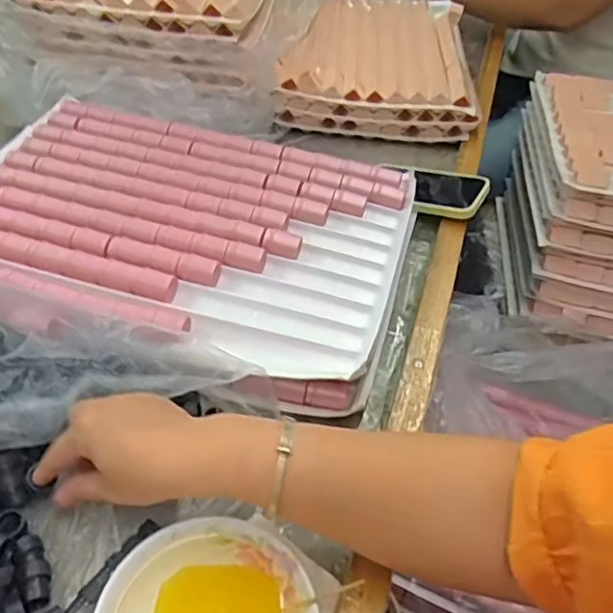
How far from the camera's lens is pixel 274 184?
2.142 ft

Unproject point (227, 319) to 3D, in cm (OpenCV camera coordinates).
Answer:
(-6.7, 1.0, 53.5)

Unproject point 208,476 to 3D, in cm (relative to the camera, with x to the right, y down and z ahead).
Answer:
(-6.0, 10.3, 39.2)

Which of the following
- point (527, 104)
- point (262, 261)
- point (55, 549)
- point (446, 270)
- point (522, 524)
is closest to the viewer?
point (522, 524)

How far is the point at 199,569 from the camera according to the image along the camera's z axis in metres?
0.417

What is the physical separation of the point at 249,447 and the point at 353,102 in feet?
1.886

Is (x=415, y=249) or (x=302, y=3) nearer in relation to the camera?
(x=415, y=249)

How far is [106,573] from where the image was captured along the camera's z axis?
42.1 centimetres

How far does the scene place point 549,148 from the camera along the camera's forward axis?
0.858m

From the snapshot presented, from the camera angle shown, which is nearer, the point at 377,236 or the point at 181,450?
the point at 181,450

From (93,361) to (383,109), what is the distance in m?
0.534

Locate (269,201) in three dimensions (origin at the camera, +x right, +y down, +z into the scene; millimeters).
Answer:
(-37, -107, 634)

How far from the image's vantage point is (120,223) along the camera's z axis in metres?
0.592

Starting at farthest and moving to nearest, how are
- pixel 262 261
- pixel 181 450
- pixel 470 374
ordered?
pixel 470 374 → pixel 262 261 → pixel 181 450

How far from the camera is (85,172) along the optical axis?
64.5 centimetres

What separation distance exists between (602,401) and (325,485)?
603 millimetres

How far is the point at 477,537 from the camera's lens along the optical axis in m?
0.366

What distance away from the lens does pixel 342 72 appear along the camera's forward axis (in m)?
0.882

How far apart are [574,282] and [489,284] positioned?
150 millimetres

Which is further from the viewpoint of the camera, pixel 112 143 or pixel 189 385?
pixel 112 143

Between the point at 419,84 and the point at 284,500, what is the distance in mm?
707

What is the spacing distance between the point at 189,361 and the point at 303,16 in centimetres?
68.5

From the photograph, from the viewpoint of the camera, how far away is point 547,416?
0.856 m
